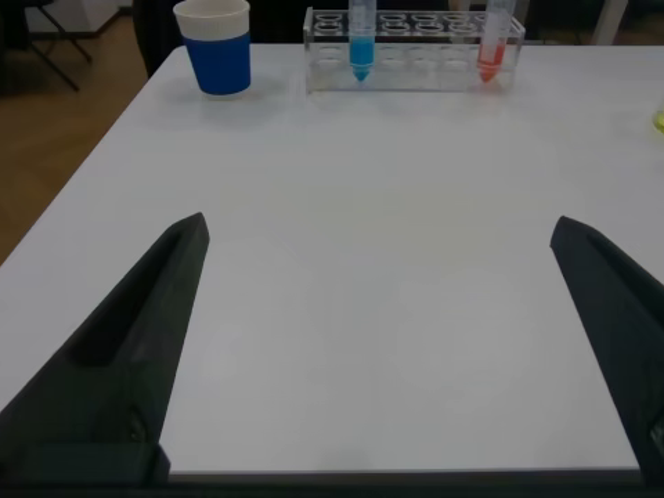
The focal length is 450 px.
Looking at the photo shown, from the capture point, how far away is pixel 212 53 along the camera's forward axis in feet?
1.517

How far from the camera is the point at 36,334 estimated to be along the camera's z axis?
0.915ft

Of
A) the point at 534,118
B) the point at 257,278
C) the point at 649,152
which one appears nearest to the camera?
the point at 257,278

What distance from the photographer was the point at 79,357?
0.084 metres

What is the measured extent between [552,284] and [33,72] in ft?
9.430

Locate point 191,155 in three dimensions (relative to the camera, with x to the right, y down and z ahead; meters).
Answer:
(-0.132, -0.088, 0.423)

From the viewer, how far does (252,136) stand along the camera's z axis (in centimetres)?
44.8

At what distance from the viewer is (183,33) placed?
1.509 feet

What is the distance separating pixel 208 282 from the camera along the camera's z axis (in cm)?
30.8

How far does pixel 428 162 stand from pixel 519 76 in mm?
243

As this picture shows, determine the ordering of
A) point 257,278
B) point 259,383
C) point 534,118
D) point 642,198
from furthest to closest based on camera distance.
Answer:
point 534,118 → point 642,198 → point 257,278 → point 259,383

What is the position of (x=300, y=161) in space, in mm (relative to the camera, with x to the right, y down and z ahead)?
(-29, -82, 416)

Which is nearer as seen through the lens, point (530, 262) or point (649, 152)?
point (530, 262)

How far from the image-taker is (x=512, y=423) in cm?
23.2

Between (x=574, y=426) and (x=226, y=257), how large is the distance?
0.790 feet

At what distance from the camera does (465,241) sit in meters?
0.334

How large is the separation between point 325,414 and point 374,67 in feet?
1.320

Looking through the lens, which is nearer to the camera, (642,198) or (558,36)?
(642,198)

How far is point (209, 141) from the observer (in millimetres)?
442

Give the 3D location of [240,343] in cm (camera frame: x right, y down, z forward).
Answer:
(-5.5, 5.7, 27.1)

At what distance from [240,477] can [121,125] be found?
38.4cm

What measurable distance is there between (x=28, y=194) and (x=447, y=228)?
1731 millimetres
